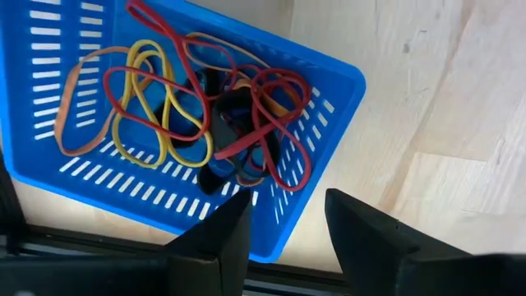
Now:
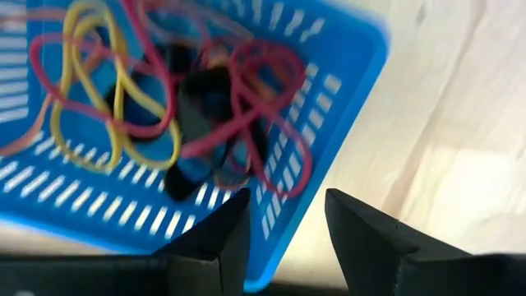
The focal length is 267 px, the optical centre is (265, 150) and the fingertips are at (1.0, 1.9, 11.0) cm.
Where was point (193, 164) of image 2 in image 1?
[220, 164]
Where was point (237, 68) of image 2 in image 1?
[257, 90]
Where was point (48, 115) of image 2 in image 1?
[111, 124]
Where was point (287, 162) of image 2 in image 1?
[294, 165]
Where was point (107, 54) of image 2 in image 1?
[159, 78]
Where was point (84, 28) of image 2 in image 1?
[142, 58]
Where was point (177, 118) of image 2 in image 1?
[210, 129]
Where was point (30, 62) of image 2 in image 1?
[103, 85]
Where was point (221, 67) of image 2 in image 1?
[244, 89]
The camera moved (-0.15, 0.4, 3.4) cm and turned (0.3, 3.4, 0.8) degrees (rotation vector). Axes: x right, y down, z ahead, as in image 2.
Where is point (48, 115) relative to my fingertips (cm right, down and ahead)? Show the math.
In image 1: (111, 124)
Lens distortion: small
Corrected for the turn = (111, 124) rotated by (-0.3, -3.4, -0.8) degrees = (89, 127)
Shift in x = 89 − 48 = 41 px
Pixels from centre = 89 − 265 = -176 px
Depth = (focal length × move right − pixels from centre × move ahead) ÷ shift = (267 × (-0.15) − (-176) × 3.4) ÷ 41 = (-40.05 − (-598.4)) ÷ 41 = 558.35 ÷ 41 = 13.6 cm
Right of the camera = (x − centre x) × depth ÷ focal length = (48 − 265) × 13.6 ÷ 267 = -11.1 cm
Down from the camera = (y − centre y) × depth ÷ focal length = (115 − 150) × 13.6 ÷ 267 = -1.8 cm
From the fingertips = (right, down, depth) − fingertips = (-11.1, -1.8, 13.6) − (1.0, 1.9, 11.0) = (-12.1, -3.7, 2.6) cm
Between the fingers? no
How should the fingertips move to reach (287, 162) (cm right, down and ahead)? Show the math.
In image 1: (294, 165)
Lens distortion: small
Corrected for the turn = (294, 165) rotated by (-0.3, -3.4, -0.8) degrees = (278, 166)
Shift in x = 278 − 287 = -9 px, too small to triangulate
Estimated depth ≈ 11.1 cm
Right of the camera = (x − centre x) × depth ÷ focal length = (287 − 265) × 11.1 ÷ 267 = 0.9 cm
Down from the camera = (y − centre y) × depth ÷ focal length = (162 − 150) × 11.1 ÷ 267 = 0.5 cm
From the fingertips = (right, down, depth) − fingertips = (0.9, 0.5, 11.1) − (1.0, 1.9, 11.0) = (-0.1, -1.4, 0.1) cm
Between the fingers? maybe
